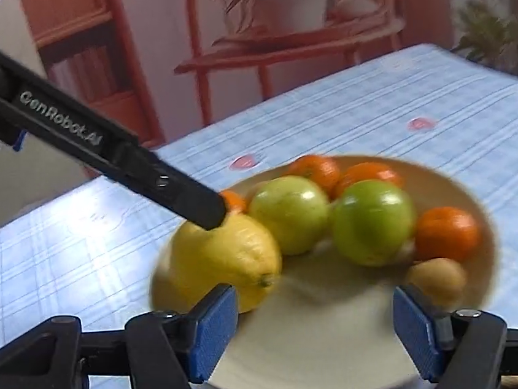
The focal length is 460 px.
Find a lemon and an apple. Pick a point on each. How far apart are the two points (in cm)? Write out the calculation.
Lemon: at (241, 255), depth ≈ 21.2 cm
Apple: at (374, 216), depth ≈ 22.9 cm
Gap in the image plane ≈ 6.6 cm
Depth gap = 22.9 - 21.2 = 1.7 cm
Distance = √(gap in the image plane² + depth gap²) = √(6.6² + 1.7²) = 6.8 cm
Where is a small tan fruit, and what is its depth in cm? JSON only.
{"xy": [442, 279], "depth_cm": 20.7}
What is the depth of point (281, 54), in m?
0.859
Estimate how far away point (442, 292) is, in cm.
20.6
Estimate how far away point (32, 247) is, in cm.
34.0
